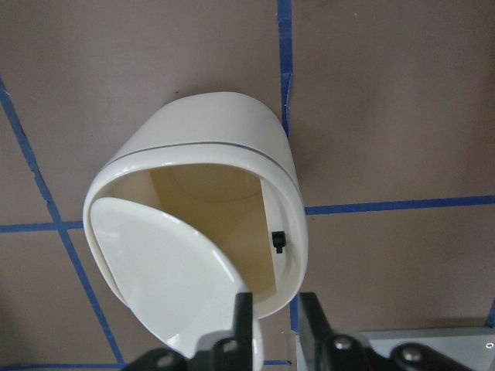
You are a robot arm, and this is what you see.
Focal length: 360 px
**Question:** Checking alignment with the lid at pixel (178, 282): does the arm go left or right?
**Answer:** left

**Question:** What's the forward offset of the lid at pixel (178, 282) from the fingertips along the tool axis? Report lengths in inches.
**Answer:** approximately 2.2 in

